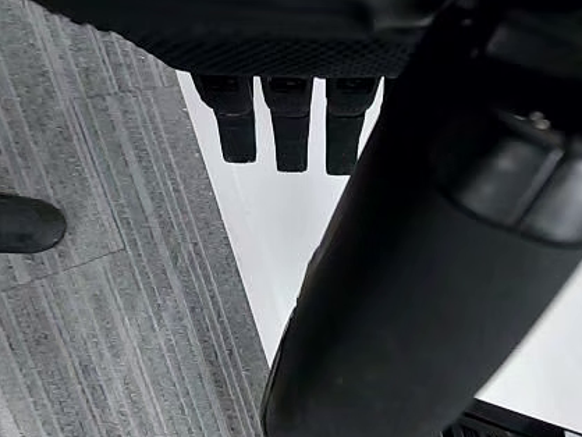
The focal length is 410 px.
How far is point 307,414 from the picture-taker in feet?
0.206

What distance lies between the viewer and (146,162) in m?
0.627

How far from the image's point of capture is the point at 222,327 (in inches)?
26.94

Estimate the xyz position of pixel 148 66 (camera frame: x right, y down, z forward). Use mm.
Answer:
(-211, -228, 629)

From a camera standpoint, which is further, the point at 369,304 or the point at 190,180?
the point at 190,180

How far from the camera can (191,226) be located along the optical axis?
2.171 feet

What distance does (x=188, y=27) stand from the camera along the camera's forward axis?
5.8 centimetres

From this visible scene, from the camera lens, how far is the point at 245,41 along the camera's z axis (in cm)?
7.2

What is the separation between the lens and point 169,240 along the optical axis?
0.644 m

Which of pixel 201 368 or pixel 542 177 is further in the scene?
pixel 201 368

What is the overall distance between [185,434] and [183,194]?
14.17 inches

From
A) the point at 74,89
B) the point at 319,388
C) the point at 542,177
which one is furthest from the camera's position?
the point at 74,89

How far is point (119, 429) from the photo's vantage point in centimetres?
60.6

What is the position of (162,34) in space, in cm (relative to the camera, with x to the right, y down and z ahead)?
(-2.0, -2.8, 6.4)

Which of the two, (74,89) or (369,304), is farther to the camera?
(74,89)

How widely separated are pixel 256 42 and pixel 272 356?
26.82 inches

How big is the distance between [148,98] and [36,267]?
27.5 centimetres

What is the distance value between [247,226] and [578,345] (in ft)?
1.458

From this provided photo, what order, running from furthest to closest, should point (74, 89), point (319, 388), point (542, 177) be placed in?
point (74, 89) → point (319, 388) → point (542, 177)

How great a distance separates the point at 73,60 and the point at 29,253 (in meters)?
0.262

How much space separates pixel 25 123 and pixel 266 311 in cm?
41.6

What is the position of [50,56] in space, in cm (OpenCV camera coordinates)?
(-31.5, -21.5, 56.3)

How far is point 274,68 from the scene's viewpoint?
0.280 feet
